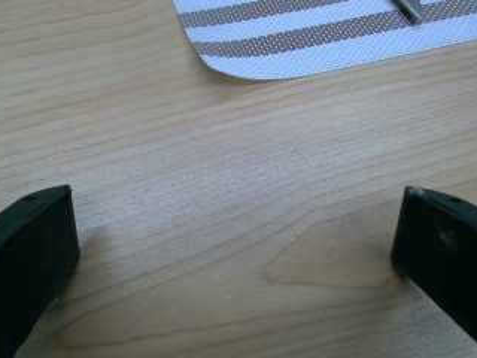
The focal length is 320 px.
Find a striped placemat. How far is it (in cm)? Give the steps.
Pixel: (263, 39)
Edge pixels: (190, 39), (474, 39)
Size in the image = 474 − 190 = 284 px
Physical size ≈ 12.1 cm
Depth = focal length × physical size / size in the image = 320 × 12.1 / 284 = 13.6 cm
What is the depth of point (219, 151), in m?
0.113
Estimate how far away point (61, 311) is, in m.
0.091
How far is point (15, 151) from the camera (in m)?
0.114
